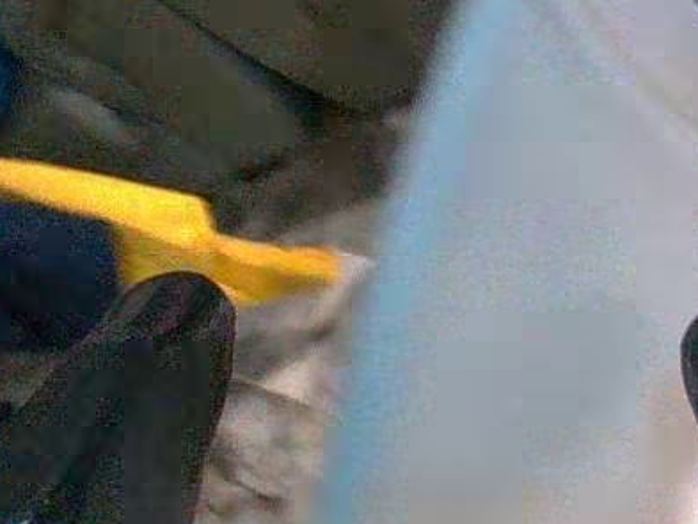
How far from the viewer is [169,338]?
0.083 meters

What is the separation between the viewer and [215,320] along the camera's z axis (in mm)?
97

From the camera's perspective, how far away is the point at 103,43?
1.016m

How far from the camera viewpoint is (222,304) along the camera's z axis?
0.330ft

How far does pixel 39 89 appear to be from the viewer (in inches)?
41.24

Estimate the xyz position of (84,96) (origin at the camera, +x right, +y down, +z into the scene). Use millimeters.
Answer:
(-377, -236, 1067)

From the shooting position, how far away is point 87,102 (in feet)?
3.522

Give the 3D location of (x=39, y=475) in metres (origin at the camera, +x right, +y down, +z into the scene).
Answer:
(-0.025, 0.017, 0.060)

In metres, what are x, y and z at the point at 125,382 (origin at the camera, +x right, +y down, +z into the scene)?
(-0.022, 0.012, 0.071)

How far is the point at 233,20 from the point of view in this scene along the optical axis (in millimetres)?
971

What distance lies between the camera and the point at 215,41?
3.346 ft

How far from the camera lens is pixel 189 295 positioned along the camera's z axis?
3.71 inches
